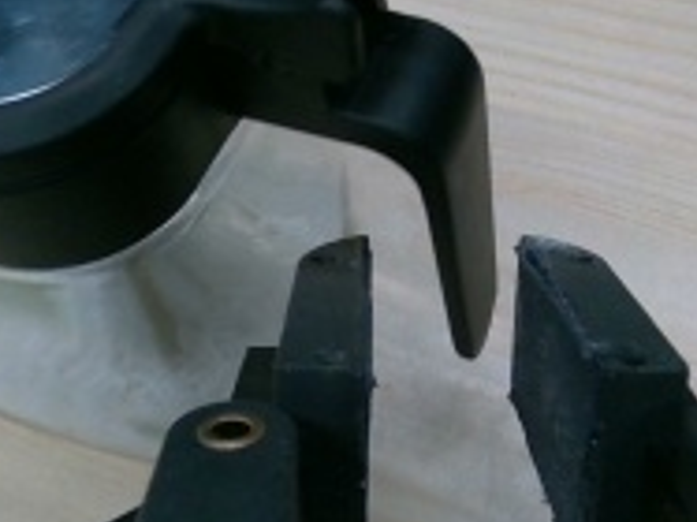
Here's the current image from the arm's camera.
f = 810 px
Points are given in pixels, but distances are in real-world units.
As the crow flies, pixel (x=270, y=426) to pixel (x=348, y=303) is 0.8 inches.
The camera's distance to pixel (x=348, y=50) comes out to 3.3 inches.
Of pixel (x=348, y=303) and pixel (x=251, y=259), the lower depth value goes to pixel (x=348, y=303).
